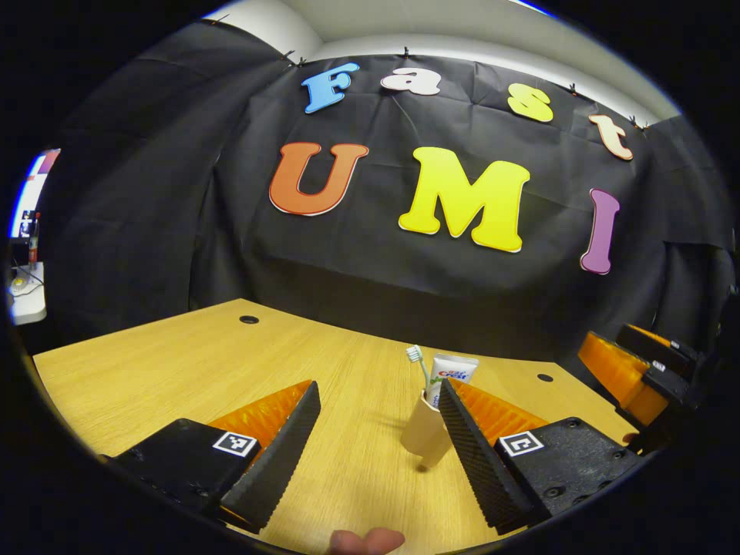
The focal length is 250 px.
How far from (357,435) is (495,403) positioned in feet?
0.759

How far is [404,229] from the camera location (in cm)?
65.2

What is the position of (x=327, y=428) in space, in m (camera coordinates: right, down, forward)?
(-0.057, 0.217, 0.255)

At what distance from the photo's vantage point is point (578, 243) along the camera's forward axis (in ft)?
1.774

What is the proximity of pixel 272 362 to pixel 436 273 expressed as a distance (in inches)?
18.55

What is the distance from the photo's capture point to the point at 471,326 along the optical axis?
65.1 centimetres

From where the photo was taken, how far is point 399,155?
0.645 m

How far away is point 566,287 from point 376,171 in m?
0.700

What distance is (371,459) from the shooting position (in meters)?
0.209

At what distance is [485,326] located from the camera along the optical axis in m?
0.646

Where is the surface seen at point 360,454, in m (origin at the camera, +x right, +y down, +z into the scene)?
(-0.015, 0.232, 0.216)

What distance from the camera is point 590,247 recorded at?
526 mm

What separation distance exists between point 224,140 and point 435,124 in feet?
2.321

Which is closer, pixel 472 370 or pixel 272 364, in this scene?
pixel 472 370

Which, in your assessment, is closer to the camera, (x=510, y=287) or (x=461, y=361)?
(x=461, y=361)

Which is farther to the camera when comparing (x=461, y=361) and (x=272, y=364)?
(x=272, y=364)

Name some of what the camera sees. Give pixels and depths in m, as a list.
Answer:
- cream cup (424, 433): 0.221 m
- light wooden desktop (186, 362): 0.299 m

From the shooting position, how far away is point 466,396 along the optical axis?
113 mm
